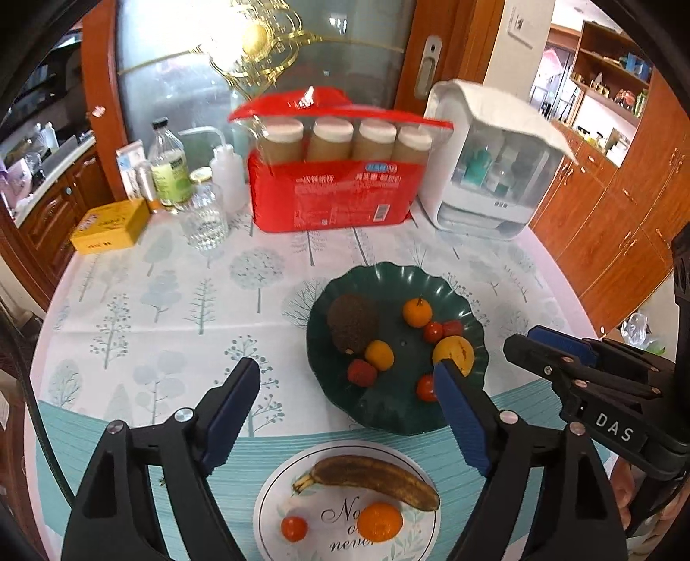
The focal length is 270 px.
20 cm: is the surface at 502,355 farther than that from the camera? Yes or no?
yes
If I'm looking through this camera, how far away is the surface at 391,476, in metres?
0.212 m
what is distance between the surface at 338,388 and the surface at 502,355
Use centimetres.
25.9 cm
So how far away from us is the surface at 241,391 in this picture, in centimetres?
9.3 cm
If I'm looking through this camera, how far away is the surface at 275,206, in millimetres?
381 mm
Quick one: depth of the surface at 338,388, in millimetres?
278 mm
